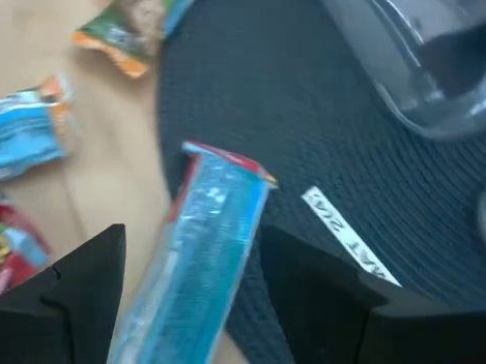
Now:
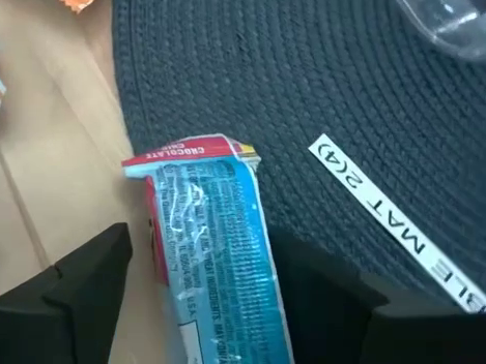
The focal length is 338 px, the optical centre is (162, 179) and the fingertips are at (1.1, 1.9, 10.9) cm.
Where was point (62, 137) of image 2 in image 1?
[113, 170]
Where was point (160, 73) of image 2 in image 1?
[191, 129]
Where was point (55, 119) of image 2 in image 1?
[109, 157]
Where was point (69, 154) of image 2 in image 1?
[117, 184]
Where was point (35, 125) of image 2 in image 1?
[94, 160]
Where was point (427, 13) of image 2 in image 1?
[401, 100]
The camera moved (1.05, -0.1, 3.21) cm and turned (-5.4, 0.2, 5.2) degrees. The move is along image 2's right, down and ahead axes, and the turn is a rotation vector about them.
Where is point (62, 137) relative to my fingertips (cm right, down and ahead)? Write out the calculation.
Same point in image 1: (113, 170)
Lens distortion: small
Corrected for the turn = (113, 170) rotated by (5.4, -0.2, -5.2) degrees = (109, 143)
Shift in x = 109 − 62 = 47 px
Pixels from centre = 109 − 162 = -53 px
Depth = (focal length × move right − pixels from centre × move ahead) ÷ shift = (338 × 1.05 − (-53) × 3.21) ÷ 47 = (354.9 − (-170.13)) ÷ 47 = 525.03 ÷ 47 = 11.2 cm
Right of the camera = (x − centre x) × depth ÷ focal length = (62 − 162) × 11.2 ÷ 338 = -3.3 cm
Down from the camera = (y − centre y) × depth ÷ focal length = (137 − 179) × 11.2 ÷ 338 = -1.4 cm
From the fingertips = (right, down, depth) − fingertips = (-3.3, -1.4, 11.2) − (1.1, 1.9, 10.9) = (-4.4, -3.3, 0.3) cm
Between the fingers? no
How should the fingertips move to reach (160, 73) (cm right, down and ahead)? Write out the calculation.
Same point in image 1: (191, 129)
Lens distortion: small
Corrected for the turn = (191, 129) rotated by (5.4, -0.2, -5.2) degrees = (184, 94)
Shift in x = 184 − 160 = 24 px
Pixels from centre = 184 − 162 = 22 px
Depth = (focal length × move right − pixels from centre × move ahead) ÷ shift = (338 × 1.05 − 22 × 3.21) ÷ 24 = (354.9 − 70.62) ÷ 24 = 284.28 ÷ 24 = 11.8 cm
Right of the camera = (x − centre x) × depth ÷ focal length = (160 − 162) × 11.8 ÷ 338 = -0.1 cm
Down from the camera = (y − centre y) × depth ÷ focal length = (73 − 179) × 11.8 ÷ 338 = -3.7 cm
From the fingertips = (right, down, depth) − fingertips = (-0.1, -3.7, 11.8) − (1.1, 1.9, 10.9) = (-1.2, -5.6, 0.9) cm
Between the fingers? no
